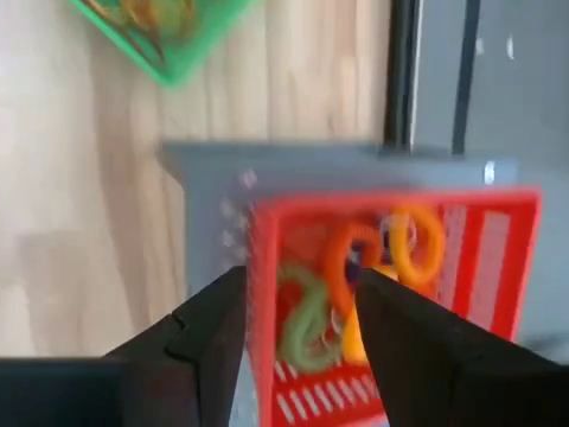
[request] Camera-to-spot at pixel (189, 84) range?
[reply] 31.6 centimeters or so.
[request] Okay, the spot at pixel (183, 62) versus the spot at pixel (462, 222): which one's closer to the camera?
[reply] the spot at pixel (462, 222)
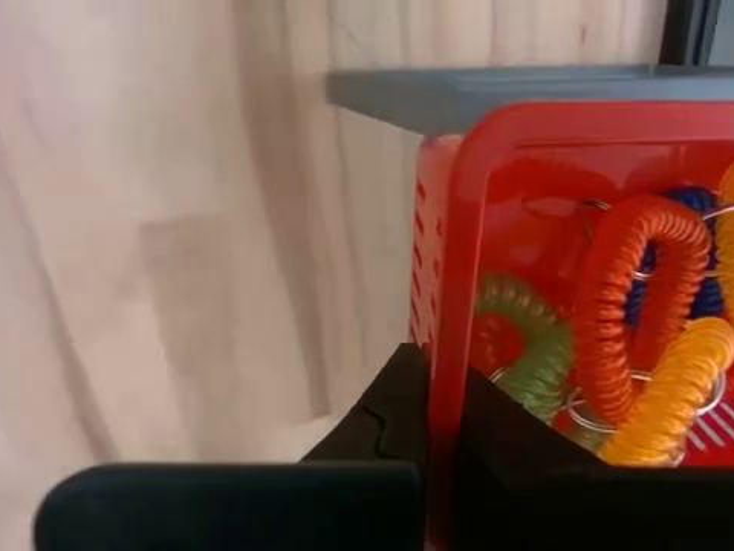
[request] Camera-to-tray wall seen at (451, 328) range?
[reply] 7.1 centimeters or so.
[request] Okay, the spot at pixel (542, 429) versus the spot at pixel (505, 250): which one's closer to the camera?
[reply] the spot at pixel (542, 429)
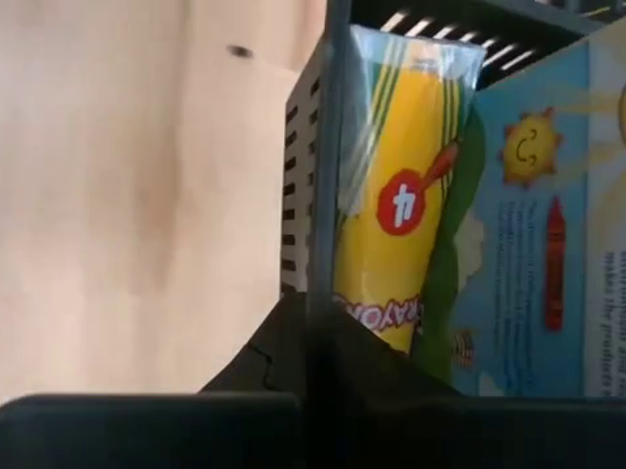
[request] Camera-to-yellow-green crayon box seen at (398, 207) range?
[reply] 12.2 centimeters or so.
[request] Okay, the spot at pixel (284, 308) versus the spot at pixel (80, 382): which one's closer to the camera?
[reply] the spot at pixel (284, 308)
